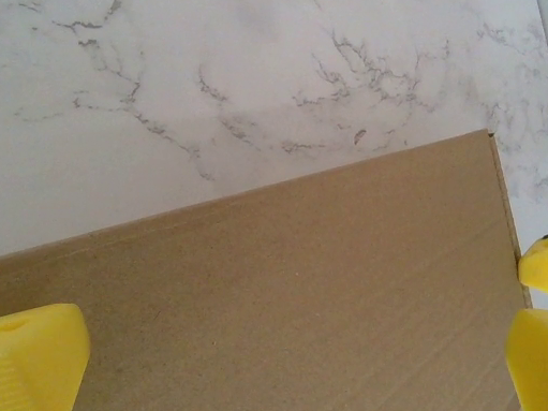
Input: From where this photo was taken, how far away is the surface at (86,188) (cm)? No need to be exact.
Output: Approximately 16 cm.
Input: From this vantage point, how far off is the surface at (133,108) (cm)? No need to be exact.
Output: Approximately 17 cm.
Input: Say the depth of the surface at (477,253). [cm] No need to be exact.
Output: Approximately 23 cm.
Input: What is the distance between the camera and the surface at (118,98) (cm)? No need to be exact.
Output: Approximately 17 cm.
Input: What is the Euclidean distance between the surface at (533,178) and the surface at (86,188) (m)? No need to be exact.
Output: Approximately 0.44 m.
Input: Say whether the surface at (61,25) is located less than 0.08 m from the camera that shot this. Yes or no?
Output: No.
